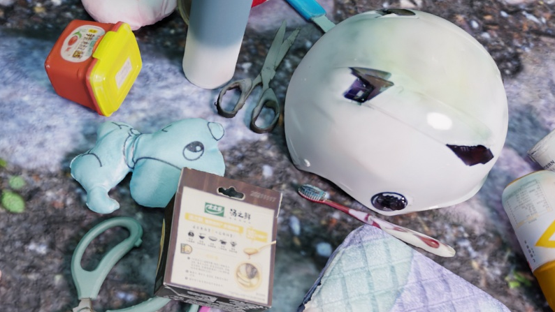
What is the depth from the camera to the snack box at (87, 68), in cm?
71.8
